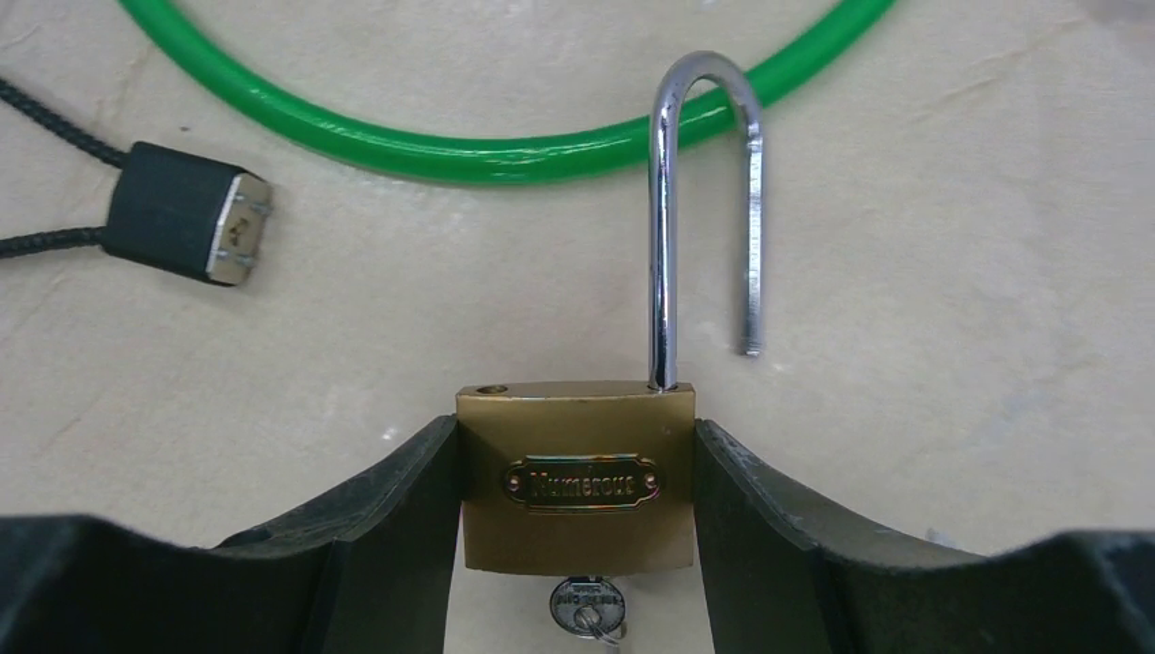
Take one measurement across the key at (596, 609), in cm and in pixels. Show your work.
Physical span: about 2.1 cm
Edge pixels: (550, 596), (624, 617)
Span in the image = sqrt((624 - 550)^2 + (617 - 596)^2) = 77 px
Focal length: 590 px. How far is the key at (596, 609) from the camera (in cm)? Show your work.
Depth = focal length * physical span / span in the image = 590 * 2.1 / 77 = 16.1 cm
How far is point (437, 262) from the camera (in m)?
0.176
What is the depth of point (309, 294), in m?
0.177
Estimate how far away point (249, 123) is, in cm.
17.5
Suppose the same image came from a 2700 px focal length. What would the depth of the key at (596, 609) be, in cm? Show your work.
Depth = focal length * physical span / span in the image = 2700 * 2.1 / 77 = 73.6 cm
